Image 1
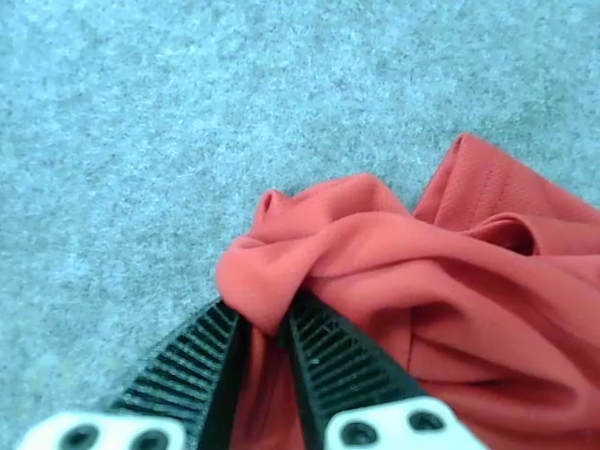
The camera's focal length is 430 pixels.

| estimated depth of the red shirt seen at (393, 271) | 12 centimeters |
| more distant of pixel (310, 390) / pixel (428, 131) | Pixel (428, 131) |
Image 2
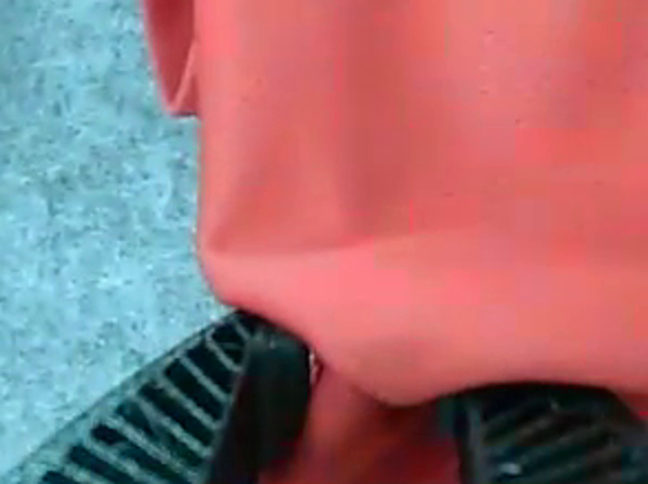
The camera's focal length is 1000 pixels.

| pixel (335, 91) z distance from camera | 12 centimeters |
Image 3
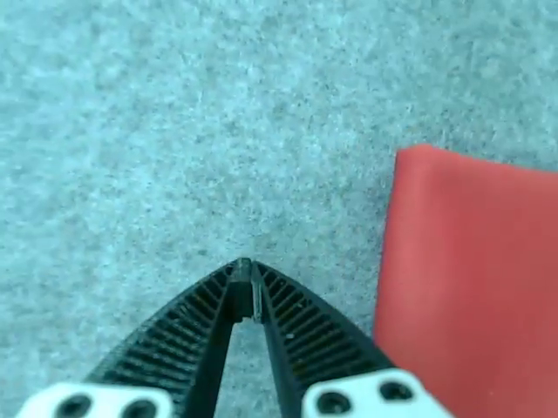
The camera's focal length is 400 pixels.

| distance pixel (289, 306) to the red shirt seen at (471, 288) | 7 centimeters |
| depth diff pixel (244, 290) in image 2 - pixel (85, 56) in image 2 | -4 centimeters |
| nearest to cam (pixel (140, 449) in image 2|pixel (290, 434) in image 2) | Pixel (140, 449) in image 2 |
